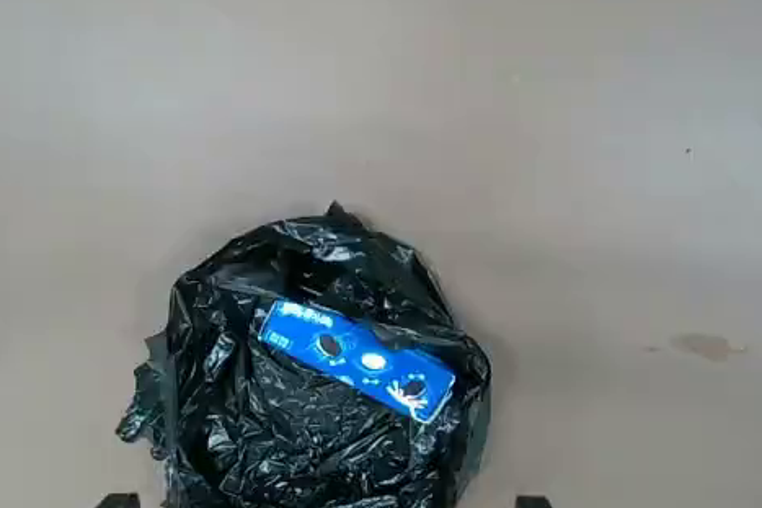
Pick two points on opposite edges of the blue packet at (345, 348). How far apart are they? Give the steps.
Physical size ≈ 17.6 cm
Edge pixels: (272, 312), (447, 399)
Apparent size = √((447 - 272)² + (399 - 312)²) = 195 px
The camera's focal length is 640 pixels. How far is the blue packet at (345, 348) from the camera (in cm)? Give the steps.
Distance from the camera = focal length × physical size / apparent size = 640 × 17.6 / 195 = 57.8 cm
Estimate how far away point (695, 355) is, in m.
0.627
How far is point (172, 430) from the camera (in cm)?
60.0
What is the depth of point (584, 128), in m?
0.583
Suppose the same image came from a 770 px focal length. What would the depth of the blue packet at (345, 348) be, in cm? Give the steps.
Distance from the camera = focal length × physical size / apparent size = 770 × 17.6 / 195 = 69.5 cm
